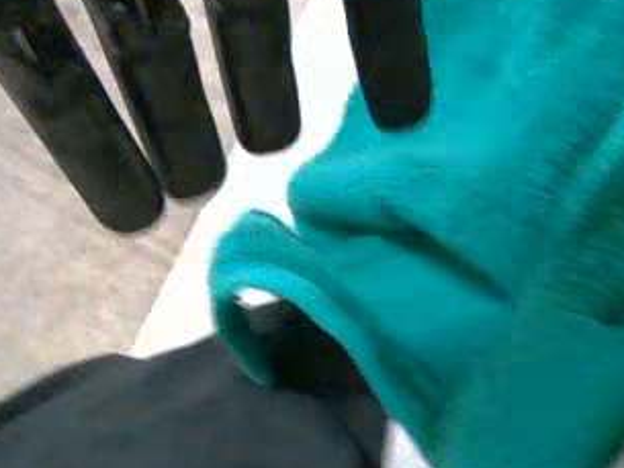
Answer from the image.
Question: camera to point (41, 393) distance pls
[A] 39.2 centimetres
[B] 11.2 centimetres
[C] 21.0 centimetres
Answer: A

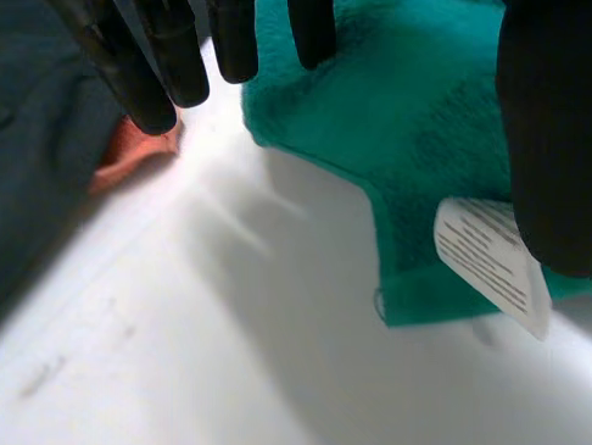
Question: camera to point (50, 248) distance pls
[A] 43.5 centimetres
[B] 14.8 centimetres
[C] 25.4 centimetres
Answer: C

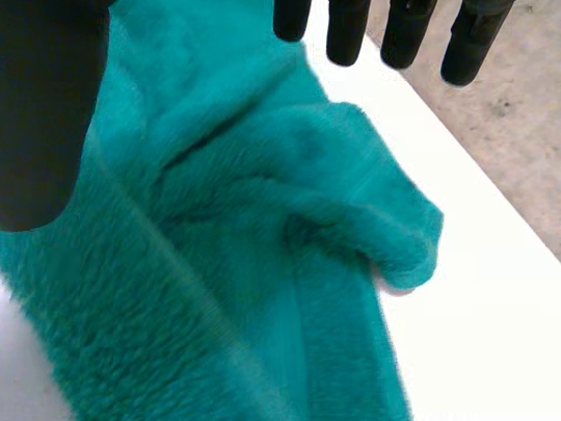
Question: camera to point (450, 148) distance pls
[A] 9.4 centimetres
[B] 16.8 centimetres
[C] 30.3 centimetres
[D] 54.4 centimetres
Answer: D

